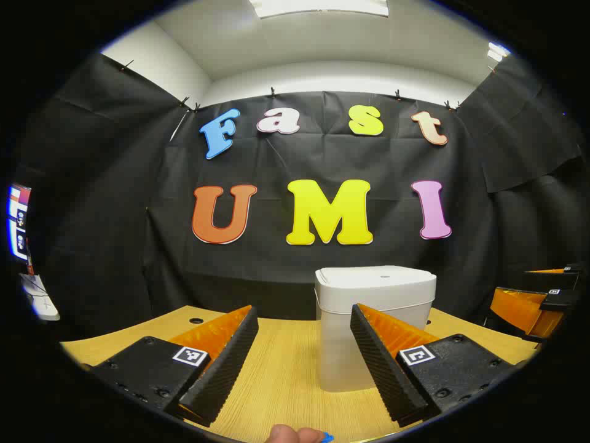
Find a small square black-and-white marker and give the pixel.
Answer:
(190, 355)

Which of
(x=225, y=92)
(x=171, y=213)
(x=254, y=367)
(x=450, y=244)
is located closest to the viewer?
(x=254, y=367)

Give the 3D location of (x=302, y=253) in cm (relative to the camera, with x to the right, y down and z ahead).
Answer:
(2.9, 13.7, 74.1)

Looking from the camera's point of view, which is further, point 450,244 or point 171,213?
point 171,213

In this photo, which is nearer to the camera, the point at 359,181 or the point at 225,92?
the point at 359,181

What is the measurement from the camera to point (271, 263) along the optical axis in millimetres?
733

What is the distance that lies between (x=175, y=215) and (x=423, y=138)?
49.48 inches

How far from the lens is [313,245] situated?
0.74 meters

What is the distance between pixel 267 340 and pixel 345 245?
48.3 centimetres

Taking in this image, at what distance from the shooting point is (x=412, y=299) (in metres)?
0.22

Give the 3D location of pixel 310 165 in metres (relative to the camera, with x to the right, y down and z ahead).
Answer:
(0.065, -0.275, 0.811)

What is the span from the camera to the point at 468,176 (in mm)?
612

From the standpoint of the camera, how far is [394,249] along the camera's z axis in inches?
27.70

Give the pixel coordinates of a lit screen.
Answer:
(19, 218)

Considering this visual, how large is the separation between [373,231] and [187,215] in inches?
32.22

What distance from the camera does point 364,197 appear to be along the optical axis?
764 mm

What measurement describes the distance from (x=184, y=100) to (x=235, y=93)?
1.108ft

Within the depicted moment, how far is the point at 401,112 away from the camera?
794 millimetres

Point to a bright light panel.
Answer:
[320,6]

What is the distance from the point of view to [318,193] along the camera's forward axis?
78.9cm
